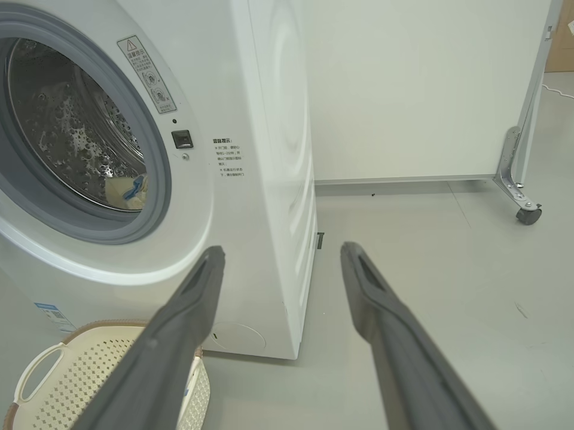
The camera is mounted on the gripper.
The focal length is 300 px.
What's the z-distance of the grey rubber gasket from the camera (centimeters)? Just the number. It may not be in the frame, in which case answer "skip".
39.3
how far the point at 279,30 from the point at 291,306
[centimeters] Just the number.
42.3
